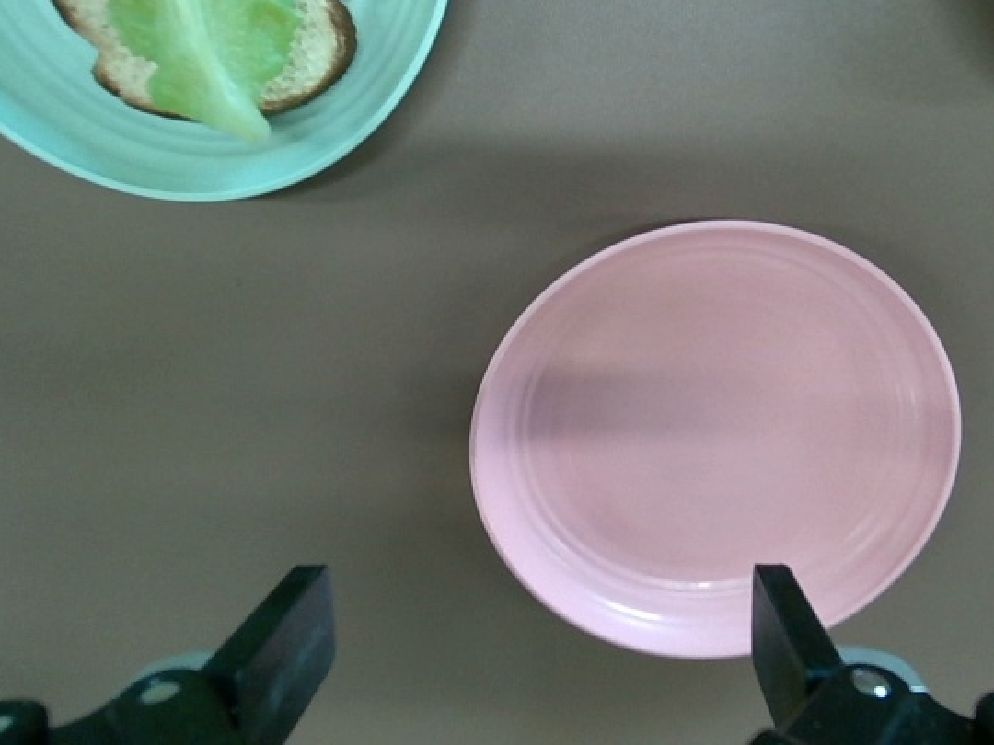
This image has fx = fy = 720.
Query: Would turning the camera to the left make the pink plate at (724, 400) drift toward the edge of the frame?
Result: yes
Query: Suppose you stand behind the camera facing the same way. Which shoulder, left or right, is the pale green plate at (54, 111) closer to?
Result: left
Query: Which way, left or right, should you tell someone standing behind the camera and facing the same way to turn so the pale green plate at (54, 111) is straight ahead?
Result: left
